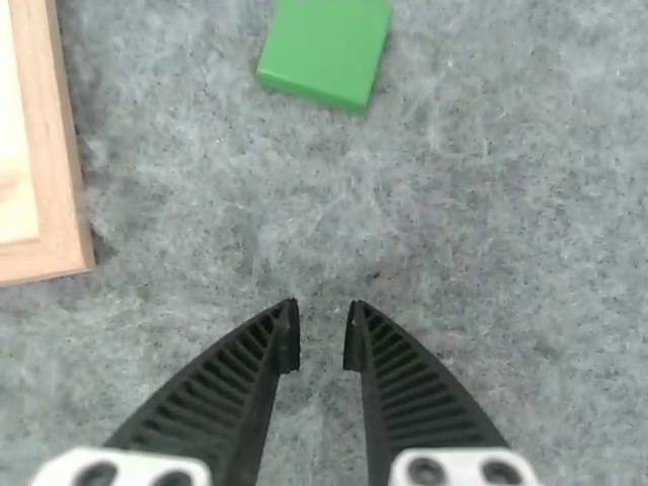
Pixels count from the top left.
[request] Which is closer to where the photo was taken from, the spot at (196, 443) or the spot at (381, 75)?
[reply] the spot at (196, 443)
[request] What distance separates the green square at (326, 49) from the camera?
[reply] 14.3 centimetres
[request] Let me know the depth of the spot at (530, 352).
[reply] 15.6 centimetres
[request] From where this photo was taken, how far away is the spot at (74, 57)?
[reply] 14.1 centimetres
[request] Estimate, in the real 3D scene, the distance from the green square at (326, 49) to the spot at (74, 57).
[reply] 7.8 centimetres
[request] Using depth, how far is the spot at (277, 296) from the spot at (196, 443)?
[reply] 6.7 centimetres
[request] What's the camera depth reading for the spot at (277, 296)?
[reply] 14.4 centimetres
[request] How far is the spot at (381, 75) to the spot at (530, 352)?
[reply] 10.7 centimetres
